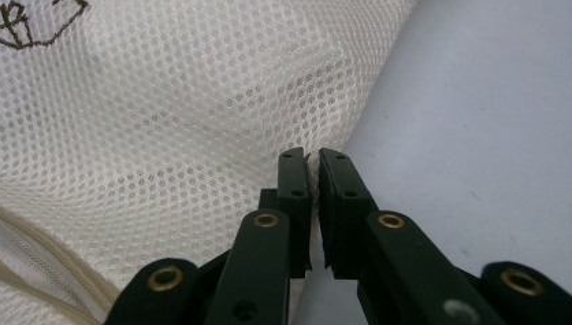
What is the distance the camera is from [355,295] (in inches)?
4.40

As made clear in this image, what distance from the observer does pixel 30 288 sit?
98 millimetres

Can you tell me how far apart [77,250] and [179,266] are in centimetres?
6.5

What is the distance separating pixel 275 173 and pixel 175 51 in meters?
0.072

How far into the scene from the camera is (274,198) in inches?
3.57

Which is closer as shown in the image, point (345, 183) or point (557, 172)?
point (345, 183)

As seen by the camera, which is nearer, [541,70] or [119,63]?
[119,63]

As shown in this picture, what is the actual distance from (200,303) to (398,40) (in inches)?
7.31

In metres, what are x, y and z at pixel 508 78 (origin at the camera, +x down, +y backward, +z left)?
(-0.048, -0.168, -0.126)

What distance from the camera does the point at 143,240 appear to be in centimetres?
10.8

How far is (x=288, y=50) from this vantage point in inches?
4.96

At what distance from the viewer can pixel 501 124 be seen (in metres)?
0.152

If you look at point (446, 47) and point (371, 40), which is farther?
point (446, 47)

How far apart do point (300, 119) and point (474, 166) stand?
0.086 meters

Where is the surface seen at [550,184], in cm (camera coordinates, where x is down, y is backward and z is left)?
(1.0, -13.4, -12.0)

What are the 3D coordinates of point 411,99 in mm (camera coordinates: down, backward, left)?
(-34, -161, -68)

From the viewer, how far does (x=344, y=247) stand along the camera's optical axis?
0.077 meters

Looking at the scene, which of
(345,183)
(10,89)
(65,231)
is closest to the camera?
(345,183)

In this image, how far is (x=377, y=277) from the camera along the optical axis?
0.217ft

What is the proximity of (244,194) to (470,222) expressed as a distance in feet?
0.314

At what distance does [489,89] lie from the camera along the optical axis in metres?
0.164

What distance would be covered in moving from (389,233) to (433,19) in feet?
0.609

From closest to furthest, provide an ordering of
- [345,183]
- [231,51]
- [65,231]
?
[345,183]
[65,231]
[231,51]
